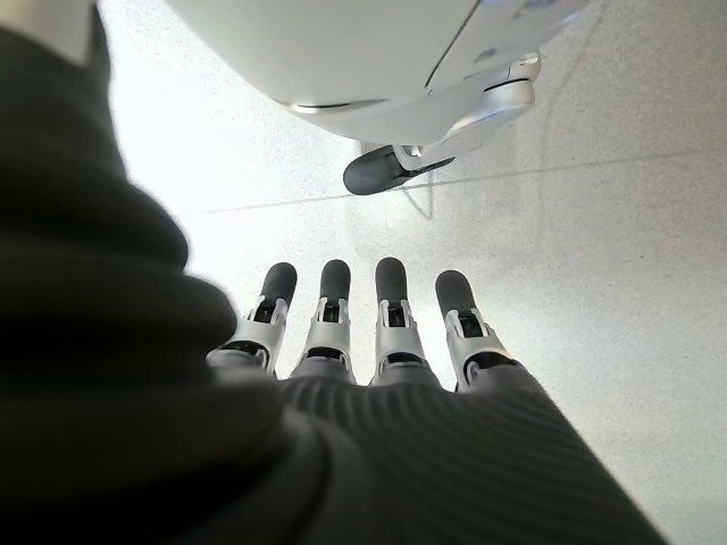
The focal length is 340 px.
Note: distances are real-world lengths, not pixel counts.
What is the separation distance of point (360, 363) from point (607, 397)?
0.368 meters

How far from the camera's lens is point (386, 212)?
488 mm

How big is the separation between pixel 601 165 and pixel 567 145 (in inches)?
2.14

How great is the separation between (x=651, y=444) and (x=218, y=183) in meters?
0.780

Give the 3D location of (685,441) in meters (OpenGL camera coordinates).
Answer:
(0.541, -0.256, -0.503)

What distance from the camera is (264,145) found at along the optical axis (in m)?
0.507

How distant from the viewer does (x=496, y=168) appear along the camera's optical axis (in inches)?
18.08

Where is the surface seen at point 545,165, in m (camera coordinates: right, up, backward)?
(0.287, 0.149, -0.458)

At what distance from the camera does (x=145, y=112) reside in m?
0.529

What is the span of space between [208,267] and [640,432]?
0.722 meters

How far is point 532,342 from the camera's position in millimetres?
496

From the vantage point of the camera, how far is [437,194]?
47.3cm

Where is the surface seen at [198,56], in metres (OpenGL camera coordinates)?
(-0.200, 0.323, -0.497)

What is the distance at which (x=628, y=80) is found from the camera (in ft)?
1.444

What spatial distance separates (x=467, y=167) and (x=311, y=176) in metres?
0.219

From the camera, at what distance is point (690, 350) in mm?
483

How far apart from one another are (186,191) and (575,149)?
1.873 ft

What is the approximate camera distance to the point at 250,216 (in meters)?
0.535
